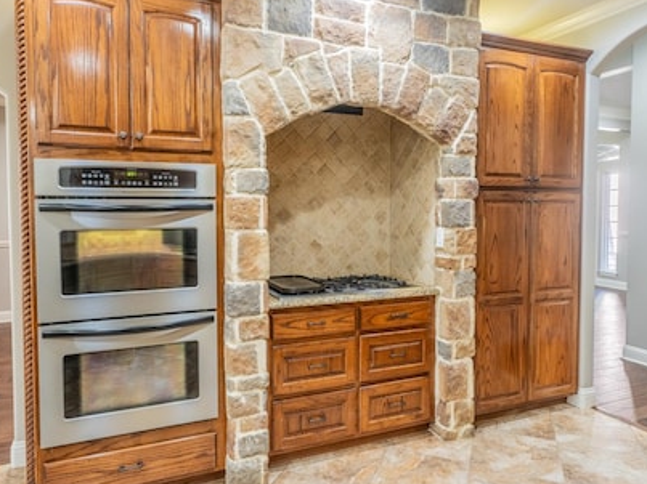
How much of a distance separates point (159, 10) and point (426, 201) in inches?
74.9

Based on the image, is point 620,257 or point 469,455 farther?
point 620,257

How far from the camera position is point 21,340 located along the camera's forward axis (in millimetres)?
2657

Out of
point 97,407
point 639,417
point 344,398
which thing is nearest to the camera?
point 97,407

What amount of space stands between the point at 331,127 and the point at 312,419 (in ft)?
6.20

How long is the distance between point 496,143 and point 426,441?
193 cm

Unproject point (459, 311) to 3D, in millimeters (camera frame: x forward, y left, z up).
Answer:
(3021, -835, -426)

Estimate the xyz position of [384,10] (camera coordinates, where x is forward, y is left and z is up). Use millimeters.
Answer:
(2689, -341, 1305)

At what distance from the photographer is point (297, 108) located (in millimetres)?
2522

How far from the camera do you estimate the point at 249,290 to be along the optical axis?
2469 mm

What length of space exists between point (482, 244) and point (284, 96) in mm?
1594

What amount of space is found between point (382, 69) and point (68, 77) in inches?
63.1

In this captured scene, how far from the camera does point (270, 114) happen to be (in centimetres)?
246

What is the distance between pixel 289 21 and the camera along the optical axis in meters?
2.47

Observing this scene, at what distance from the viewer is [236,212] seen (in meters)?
2.42

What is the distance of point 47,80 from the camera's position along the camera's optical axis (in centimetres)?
209

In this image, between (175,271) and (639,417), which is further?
(639,417)

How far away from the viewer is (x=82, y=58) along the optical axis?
7.01ft

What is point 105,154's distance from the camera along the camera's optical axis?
2.22 m

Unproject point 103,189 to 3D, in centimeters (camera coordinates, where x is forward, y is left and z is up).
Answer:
(219, 101, 24)

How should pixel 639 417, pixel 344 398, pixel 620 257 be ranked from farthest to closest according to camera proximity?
1. pixel 620 257
2. pixel 639 417
3. pixel 344 398

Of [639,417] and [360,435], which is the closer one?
[360,435]

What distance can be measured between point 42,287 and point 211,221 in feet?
2.63
